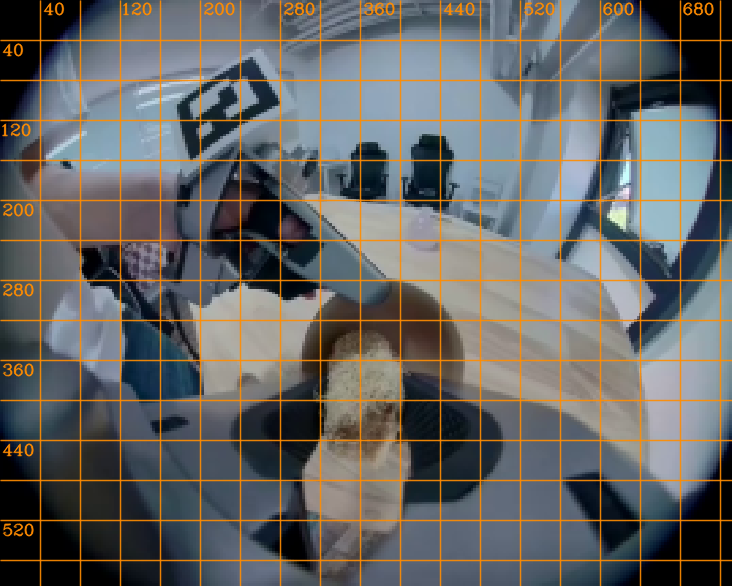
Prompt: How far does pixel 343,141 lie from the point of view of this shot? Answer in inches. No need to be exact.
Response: 85 inches.

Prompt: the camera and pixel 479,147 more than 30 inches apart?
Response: Yes.

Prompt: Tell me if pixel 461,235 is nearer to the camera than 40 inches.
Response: Yes.

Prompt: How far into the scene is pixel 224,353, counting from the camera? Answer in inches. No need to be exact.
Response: 8 inches.

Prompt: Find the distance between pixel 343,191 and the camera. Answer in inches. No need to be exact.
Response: 82 inches.

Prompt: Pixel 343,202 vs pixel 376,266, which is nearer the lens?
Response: Pixel 376,266.

